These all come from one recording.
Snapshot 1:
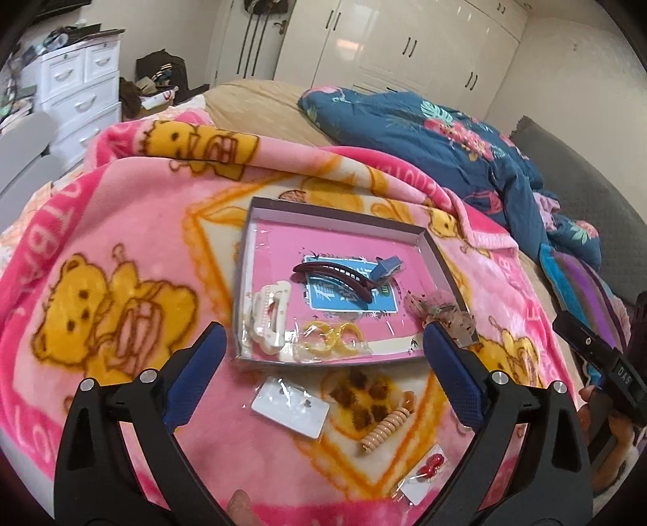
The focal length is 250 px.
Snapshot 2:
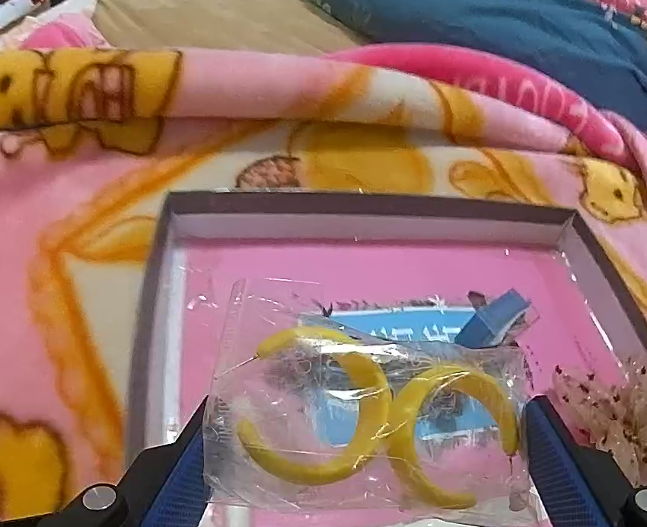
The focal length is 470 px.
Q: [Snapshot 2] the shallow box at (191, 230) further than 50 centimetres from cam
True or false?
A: False
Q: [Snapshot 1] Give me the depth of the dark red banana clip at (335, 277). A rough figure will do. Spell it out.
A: Thirty-one centimetres
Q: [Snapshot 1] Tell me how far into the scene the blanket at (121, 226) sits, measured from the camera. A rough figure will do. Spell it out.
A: Twenty-six centimetres
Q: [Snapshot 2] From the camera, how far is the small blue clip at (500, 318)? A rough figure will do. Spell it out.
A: Twenty-five centimetres
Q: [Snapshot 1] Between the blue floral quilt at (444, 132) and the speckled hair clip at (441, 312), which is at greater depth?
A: The blue floral quilt
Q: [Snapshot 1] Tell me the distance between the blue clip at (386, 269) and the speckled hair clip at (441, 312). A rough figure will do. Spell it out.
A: Nine centimetres
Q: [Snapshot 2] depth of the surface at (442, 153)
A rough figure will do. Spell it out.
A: Forty-one centimetres
